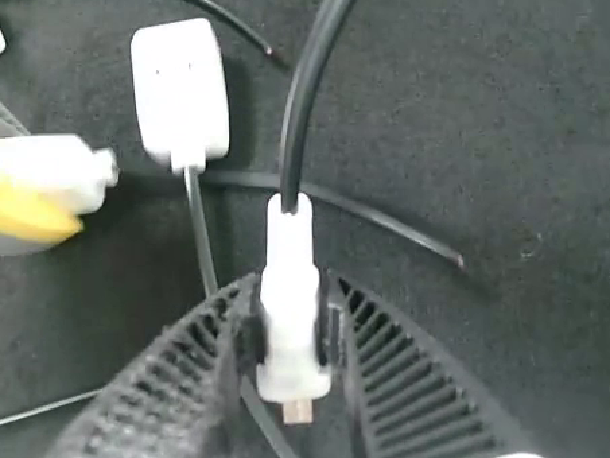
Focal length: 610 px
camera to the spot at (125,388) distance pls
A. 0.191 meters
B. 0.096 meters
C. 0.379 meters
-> B. 0.096 meters
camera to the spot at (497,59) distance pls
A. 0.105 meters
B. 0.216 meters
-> B. 0.216 meters
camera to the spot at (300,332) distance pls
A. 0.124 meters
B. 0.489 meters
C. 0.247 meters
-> A. 0.124 meters
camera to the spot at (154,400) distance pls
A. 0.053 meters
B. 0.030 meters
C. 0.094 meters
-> C. 0.094 meters
